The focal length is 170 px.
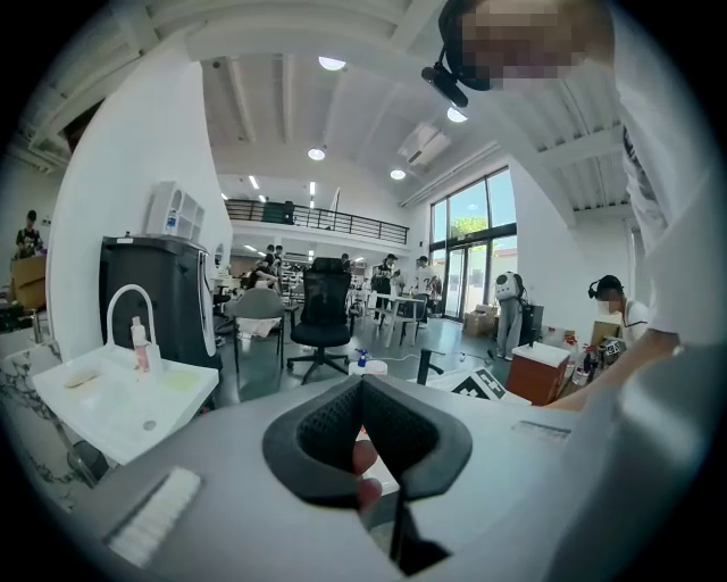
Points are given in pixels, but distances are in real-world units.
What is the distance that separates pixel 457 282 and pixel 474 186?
2999 mm

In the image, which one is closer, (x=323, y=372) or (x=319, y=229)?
(x=323, y=372)

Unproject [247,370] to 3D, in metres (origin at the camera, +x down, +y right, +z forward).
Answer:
(0.730, -1.067, 1.313)

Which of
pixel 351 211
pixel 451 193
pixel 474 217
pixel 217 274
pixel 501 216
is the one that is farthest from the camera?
pixel 351 211

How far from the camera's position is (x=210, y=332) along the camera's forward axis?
0.996 metres

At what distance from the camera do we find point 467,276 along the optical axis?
4551 mm

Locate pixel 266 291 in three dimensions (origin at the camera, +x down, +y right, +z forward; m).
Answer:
(0.008, -0.787, 1.281)

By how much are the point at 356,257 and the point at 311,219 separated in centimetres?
217.5

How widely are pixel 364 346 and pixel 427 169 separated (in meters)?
6.080

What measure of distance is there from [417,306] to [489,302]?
2673mm

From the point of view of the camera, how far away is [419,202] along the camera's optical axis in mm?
6087

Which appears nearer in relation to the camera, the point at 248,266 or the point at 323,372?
the point at 323,372

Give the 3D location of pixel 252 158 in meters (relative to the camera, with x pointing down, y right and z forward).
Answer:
(-4.565, -3.816, 4.416)

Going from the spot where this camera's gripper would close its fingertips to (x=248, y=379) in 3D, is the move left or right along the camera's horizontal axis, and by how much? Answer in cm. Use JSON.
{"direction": "left", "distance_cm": 97.0}

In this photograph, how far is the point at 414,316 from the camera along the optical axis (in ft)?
8.335

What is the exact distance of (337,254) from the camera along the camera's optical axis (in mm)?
6354

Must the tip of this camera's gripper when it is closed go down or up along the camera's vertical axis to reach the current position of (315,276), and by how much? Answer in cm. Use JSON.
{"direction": "up", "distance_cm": 19.6}

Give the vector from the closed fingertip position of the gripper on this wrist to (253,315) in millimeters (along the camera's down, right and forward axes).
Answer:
(152, -912, 1157)

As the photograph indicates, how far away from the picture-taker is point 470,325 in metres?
3.420

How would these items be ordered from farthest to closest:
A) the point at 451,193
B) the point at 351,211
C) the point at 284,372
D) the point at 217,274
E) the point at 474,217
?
the point at 351,211
the point at 451,193
the point at 474,217
the point at 217,274
the point at 284,372

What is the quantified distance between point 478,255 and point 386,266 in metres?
2.734

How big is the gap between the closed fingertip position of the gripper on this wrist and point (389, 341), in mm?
2450

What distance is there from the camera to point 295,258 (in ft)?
20.423

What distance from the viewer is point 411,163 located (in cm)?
413.9

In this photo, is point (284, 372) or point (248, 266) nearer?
point (284, 372)

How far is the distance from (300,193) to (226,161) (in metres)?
2.987

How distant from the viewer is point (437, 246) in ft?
18.326
